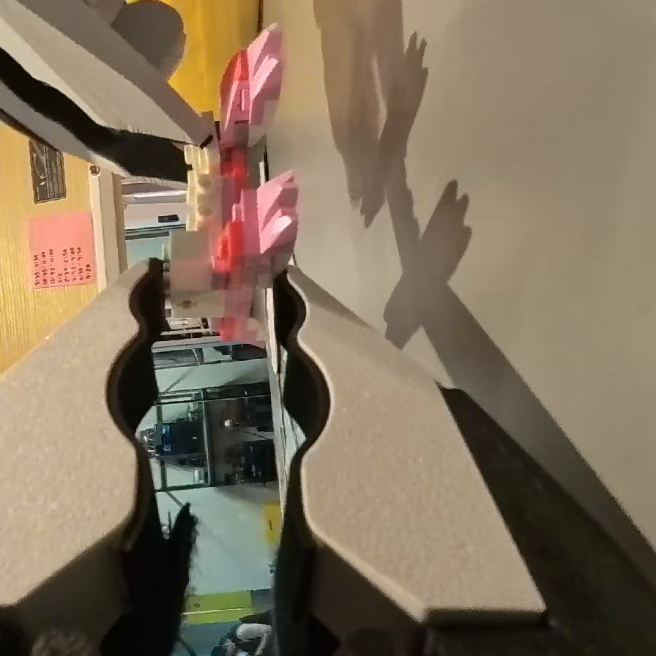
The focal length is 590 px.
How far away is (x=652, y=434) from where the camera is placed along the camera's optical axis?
0.254 feet

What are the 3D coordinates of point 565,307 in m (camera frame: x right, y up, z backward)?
(0.033, 0.003, -0.092)

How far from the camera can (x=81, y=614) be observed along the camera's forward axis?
63 mm

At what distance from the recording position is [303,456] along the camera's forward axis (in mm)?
83

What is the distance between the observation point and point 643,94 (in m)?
0.074

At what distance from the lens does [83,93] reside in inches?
5.45

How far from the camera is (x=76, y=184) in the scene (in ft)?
1.899

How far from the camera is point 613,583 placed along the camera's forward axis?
7.3cm

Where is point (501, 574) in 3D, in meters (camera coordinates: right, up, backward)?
(0.019, -0.028, -0.072)

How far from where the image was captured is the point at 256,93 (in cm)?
13.5

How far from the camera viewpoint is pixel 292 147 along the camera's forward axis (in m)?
0.352
